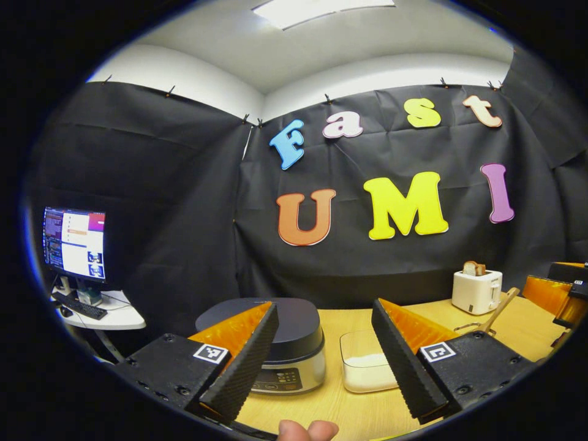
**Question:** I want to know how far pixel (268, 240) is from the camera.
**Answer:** Depth: 98.8 centimeters.

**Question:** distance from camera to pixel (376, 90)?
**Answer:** Its depth is about 82.8 centimeters.

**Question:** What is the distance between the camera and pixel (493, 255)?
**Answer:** Around 44.8 centimeters.

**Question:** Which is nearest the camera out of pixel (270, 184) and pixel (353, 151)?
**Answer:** Pixel (353, 151).

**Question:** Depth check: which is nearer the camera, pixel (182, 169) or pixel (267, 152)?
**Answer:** Closer: pixel (182, 169)

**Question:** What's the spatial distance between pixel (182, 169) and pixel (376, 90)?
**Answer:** About 119.4 centimeters, straight-line.

